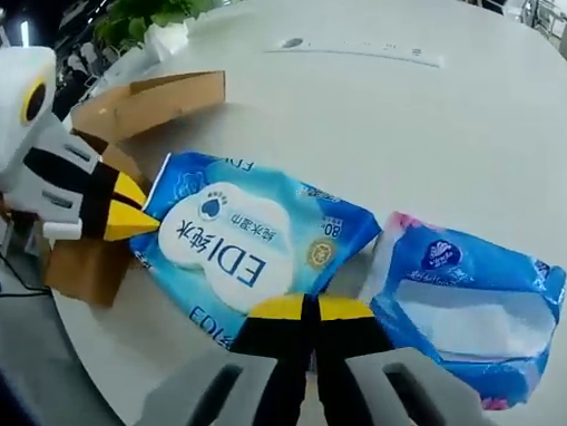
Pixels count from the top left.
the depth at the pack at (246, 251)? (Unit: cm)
Seen from the camera, the pack at (246, 251) lies at a depth of 14.4 cm.
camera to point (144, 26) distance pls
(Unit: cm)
The range from the camera to point (144, 26) is 35.7 cm.
